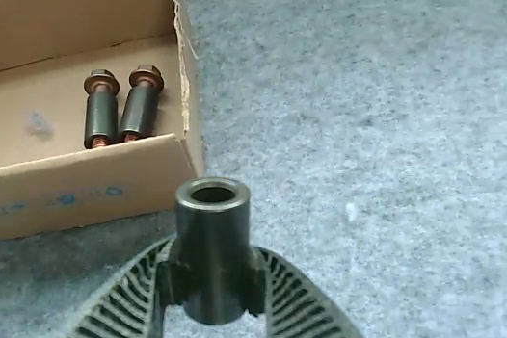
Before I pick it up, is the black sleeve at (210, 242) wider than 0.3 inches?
yes
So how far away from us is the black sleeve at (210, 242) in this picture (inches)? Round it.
about 4 inches
